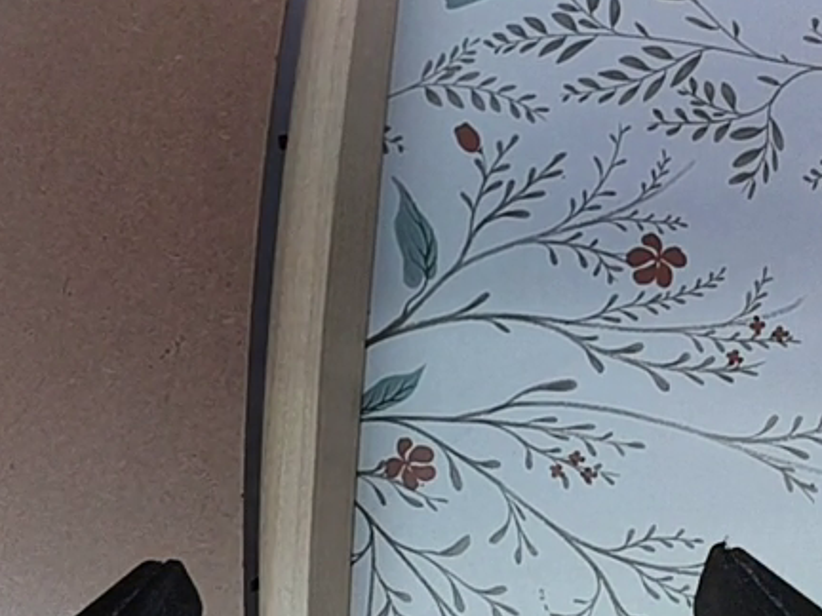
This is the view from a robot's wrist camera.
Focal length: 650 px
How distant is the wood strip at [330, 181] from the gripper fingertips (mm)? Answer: About 114 mm.
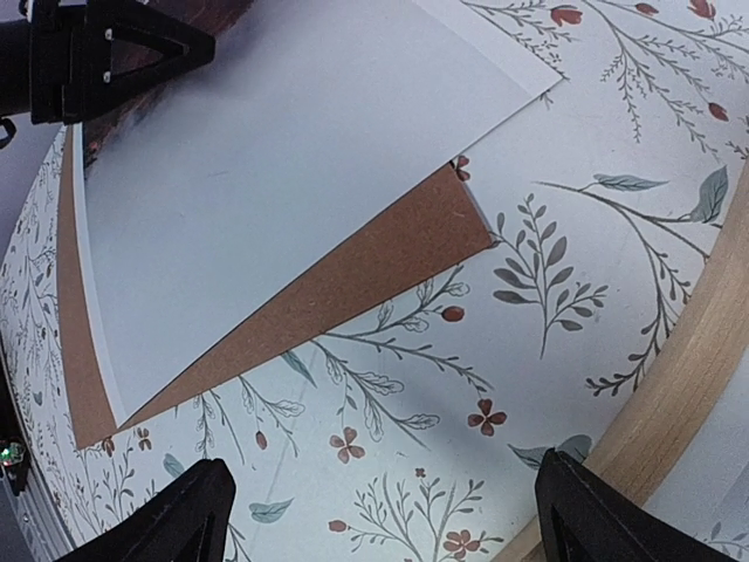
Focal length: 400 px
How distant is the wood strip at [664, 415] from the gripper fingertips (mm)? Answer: About 81 mm.
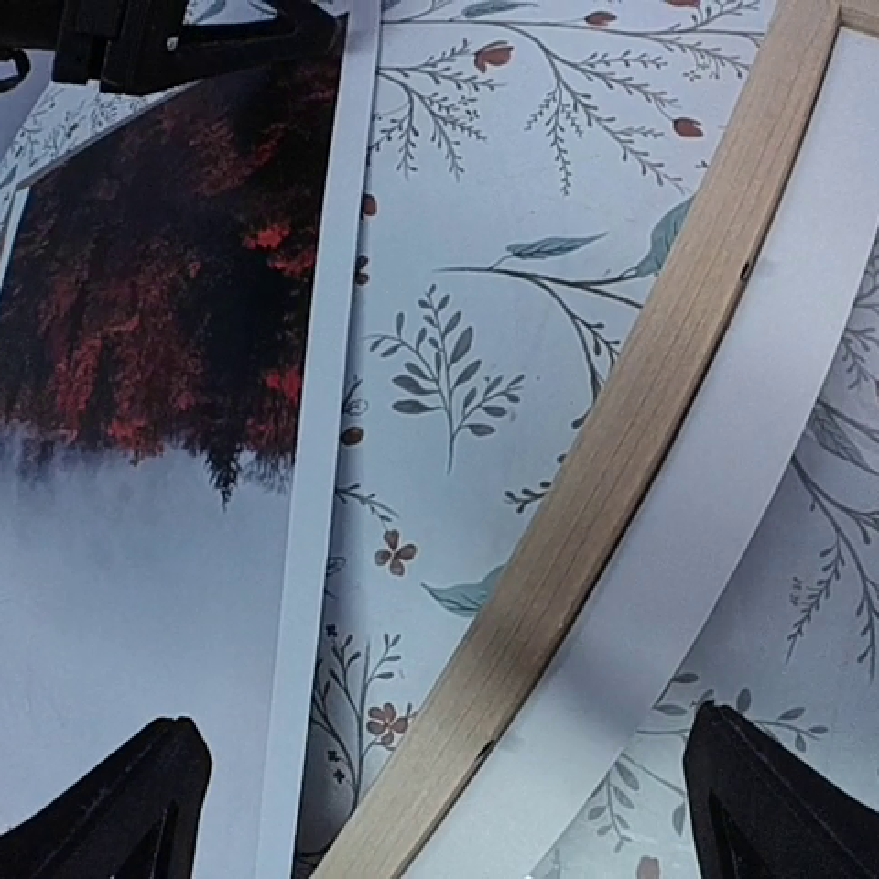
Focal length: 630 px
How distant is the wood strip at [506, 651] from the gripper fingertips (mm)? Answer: About 40 mm.
